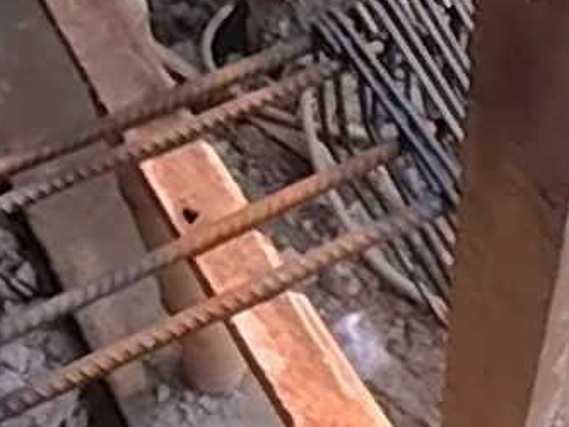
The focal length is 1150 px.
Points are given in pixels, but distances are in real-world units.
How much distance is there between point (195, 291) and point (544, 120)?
1.367 ft

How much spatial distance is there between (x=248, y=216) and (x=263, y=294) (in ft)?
0.189

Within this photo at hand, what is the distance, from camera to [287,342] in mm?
693

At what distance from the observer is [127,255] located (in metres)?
1.893

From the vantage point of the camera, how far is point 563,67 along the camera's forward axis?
1.094 feet

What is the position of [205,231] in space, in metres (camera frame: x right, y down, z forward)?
(-0.049, 0.011, 0.736)

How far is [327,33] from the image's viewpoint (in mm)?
833

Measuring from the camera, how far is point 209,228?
73.8 centimetres

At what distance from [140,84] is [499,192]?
471mm

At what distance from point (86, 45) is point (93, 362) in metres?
0.278

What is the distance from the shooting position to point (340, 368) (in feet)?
2.226

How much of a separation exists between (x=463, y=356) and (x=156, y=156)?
0.332 meters

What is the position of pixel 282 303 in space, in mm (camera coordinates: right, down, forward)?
(-1, 55, 706)

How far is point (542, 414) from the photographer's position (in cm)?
49.1

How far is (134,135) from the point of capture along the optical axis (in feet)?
2.572

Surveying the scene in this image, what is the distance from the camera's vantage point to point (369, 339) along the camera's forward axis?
1.641 metres

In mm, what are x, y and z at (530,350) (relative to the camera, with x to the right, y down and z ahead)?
(97, 54, 447)
